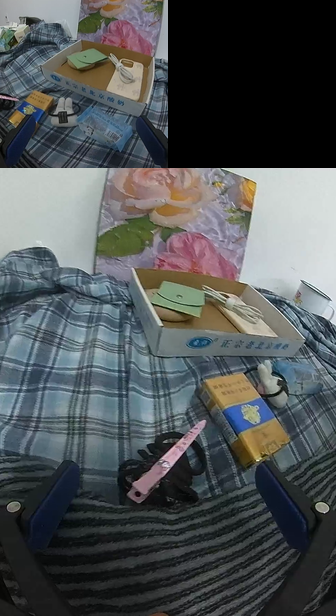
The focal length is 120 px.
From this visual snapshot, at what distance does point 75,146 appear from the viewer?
16.4 centimetres

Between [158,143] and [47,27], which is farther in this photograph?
[47,27]

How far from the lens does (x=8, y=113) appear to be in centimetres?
21.1

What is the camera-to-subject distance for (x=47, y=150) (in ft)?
0.515

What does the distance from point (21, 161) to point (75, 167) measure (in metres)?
0.077

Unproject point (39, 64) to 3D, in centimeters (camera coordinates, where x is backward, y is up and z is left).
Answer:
(-36.0, 6.1, 14.2)

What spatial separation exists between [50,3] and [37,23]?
12.6 centimetres

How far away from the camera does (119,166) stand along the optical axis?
0.441 ft

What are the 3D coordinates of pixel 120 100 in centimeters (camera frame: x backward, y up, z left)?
(-19.5, -2.7, -6.2)

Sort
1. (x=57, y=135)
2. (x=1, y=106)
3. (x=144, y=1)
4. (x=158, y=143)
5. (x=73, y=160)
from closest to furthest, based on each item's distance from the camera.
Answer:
(x=158, y=143) < (x=73, y=160) < (x=57, y=135) < (x=1, y=106) < (x=144, y=1)

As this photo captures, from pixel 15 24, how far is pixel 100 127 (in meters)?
0.647

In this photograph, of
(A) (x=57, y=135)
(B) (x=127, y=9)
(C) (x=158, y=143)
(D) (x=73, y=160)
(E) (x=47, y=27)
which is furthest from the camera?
(E) (x=47, y=27)

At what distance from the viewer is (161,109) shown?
0.665 feet

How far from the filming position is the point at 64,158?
14.9 centimetres

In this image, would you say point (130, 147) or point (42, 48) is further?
point (42, 48)

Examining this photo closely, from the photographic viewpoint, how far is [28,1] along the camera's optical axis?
56.6cm

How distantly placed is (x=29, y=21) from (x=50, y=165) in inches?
27.12

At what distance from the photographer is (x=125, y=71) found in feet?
0.881

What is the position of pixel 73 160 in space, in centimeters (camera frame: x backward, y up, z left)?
(-14.6, -11.0, 1.6)

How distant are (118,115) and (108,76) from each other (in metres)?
0.113

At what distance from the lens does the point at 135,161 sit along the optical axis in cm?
13.7

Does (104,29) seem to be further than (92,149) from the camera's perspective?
Yes

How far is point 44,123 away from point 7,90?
0.511 feet
